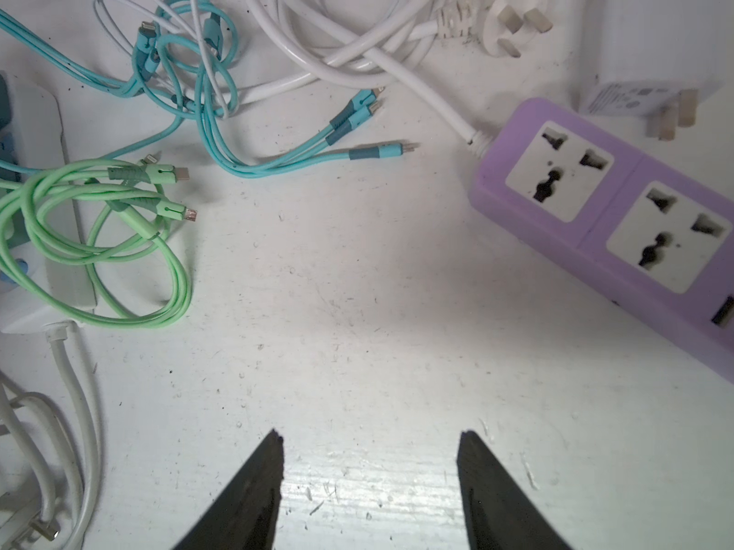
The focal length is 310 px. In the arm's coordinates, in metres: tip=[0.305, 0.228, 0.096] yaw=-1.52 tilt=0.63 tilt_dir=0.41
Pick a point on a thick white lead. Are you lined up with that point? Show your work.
Thick white lead: pixel (72, 381)
Going straight down, the gripper lands at: (405, 381)
Gap right in the picture ≈ -0.245 m
Gap up in the picture ≈ -0.011 m
Picture right, in the arm's axes = (cos(yaw), sin(yaw)) = (cos(-1.52), sin(-1.52)) = (0.051, -0.999)
Picture up, in the arm's axes = (-sin(yaw), cos(yaw)) = (0.999, 0.051)
Move = gap right × picture right + gap up × picture up = -0.245 × (0.051, -0.999) + (-0.011) × (0.999, 0.051) = (-0.023, 0.244) m
Target = tip + move = (0.305, 0.228) + (-0.023, 0.244) = (0.282, 0.472) m
Length of the move = √((-0.023)² + 0.244²) = 0.245 m
Lined up (within 0.02 m)? 0.245 ≥ 0.02, so no
